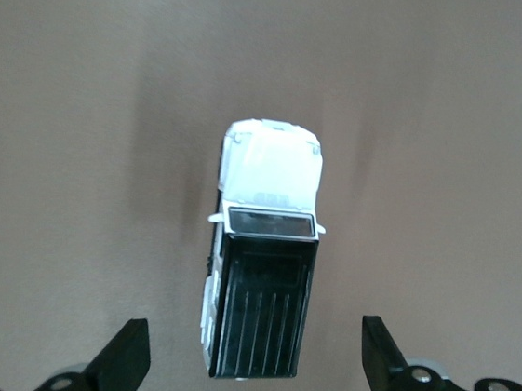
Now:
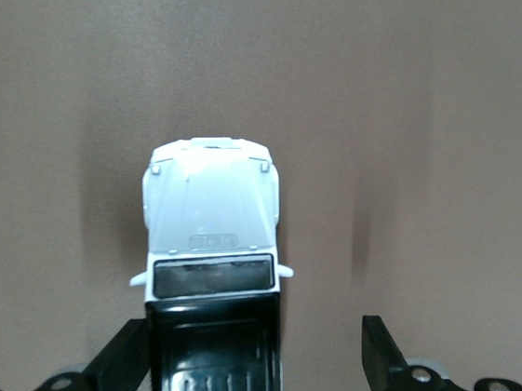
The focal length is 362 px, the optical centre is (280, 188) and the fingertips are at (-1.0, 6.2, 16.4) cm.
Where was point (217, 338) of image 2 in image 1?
[271, 265]
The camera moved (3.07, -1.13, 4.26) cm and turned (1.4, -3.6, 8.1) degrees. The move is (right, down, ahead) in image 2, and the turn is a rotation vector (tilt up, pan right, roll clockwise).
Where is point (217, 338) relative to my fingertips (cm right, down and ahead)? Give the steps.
Same point in image 1: (271, 265)
Lens distortion: small
Corrected for the turn = (271, 265) rotated by (-1.4, 3.6, -8.1) degrees = (305, 273)
Shift in x = 305 - 217 = 88 px
Pixels from centre = 305 - 280 = 25 px
Depth = (focal length * move right - pixels from centre * move ahead) / shift = (362 * 3.07 - 25 * 4.26) / 88 = (1111.34 - 106.5) / 88 = 1004.84 / 88 = 11.4 cm
Right of the camera = (x - centre x) * depth / focal length = (217 - 280) * 11.4 / 362 = -2.0 cm
Down from the camera = (y - centre y) * depth / focal length = (338 - 188) * 11.4 / 362 = 4.7 cm
From the fingertips = (right, down, depth) - fingertips = (-2.0, 4.7, 11.4) - (-1.0, 6.2, 16.4) = (-1.0, -1.5, -5.0) cm
Between the fingers? no
